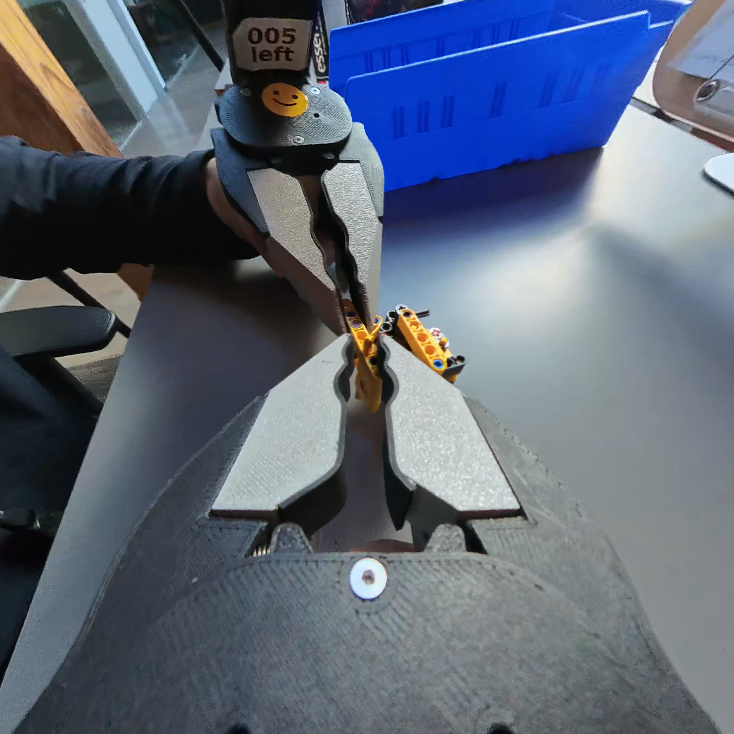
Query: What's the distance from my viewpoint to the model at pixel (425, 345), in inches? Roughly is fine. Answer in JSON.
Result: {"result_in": 6}
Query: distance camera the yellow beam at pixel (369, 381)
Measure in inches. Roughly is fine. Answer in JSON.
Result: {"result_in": 6}
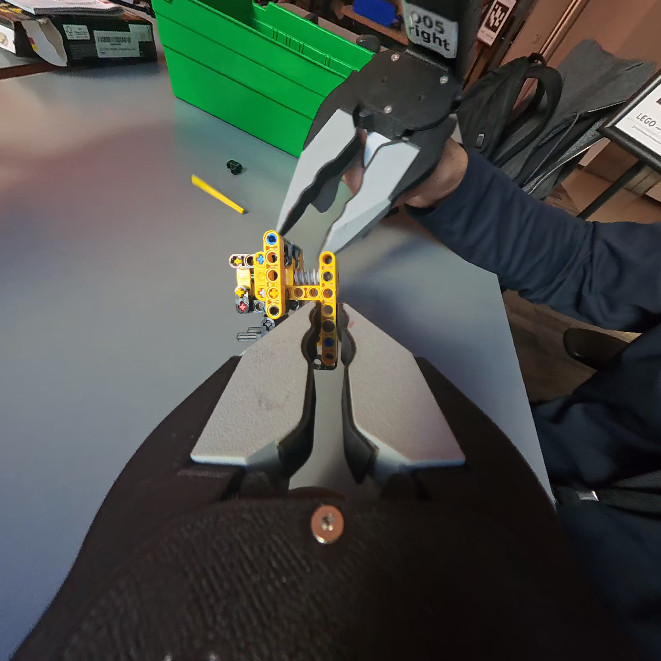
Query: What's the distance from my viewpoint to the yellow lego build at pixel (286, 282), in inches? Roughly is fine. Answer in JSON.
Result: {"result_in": 6}
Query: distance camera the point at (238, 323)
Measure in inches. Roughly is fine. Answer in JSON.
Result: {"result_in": 8}
